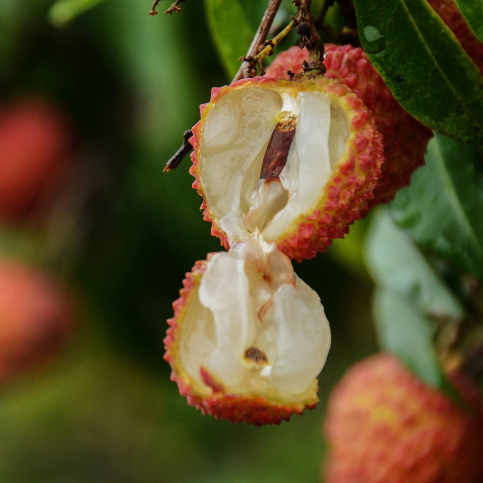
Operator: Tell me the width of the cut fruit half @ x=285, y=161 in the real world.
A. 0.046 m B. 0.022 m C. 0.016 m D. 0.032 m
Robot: D. 0.032 m
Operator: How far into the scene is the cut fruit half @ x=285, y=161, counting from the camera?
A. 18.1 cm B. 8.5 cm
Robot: A. 18.1 cm
